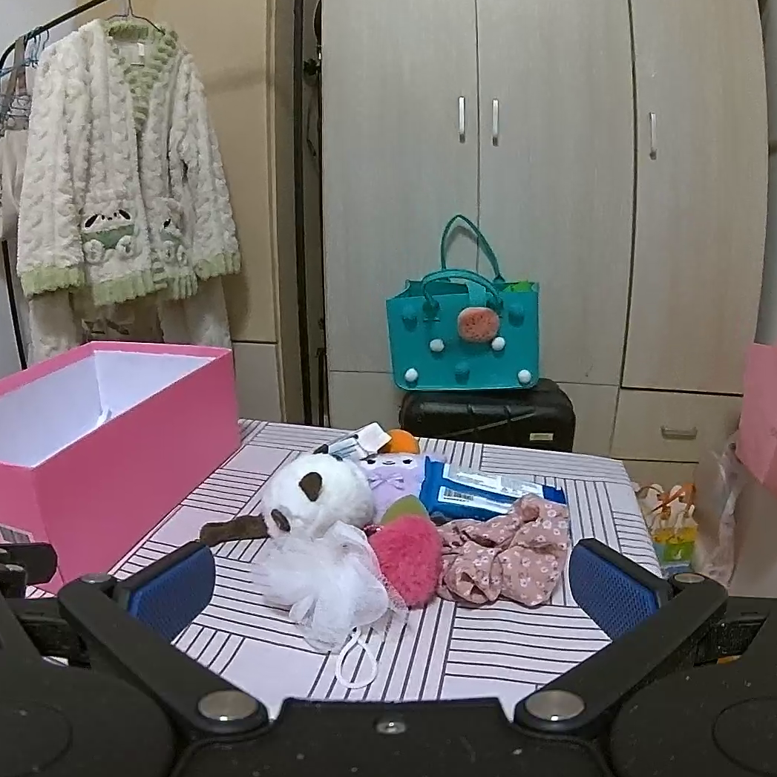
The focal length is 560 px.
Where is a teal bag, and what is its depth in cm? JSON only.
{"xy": [461, 335], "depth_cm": 104.9}
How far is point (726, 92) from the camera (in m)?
0.922
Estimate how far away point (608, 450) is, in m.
1.297
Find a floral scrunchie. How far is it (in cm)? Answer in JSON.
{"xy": [506, 550], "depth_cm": 36.3}
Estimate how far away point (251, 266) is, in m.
1.383
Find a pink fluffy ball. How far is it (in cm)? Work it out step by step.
Position in the image: (410, 557)
Endpoints: (378, 565), (442, 540)
Size in the image = √((442 - 378)² + (565 - 540)²) = 69 px
Real size ≈ 4.4 cm
Distance = focal length · real size / size in the image = 560 · 4.4 / 69 = 35.7 cm
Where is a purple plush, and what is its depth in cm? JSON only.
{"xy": [395, 479], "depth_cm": 46.0}
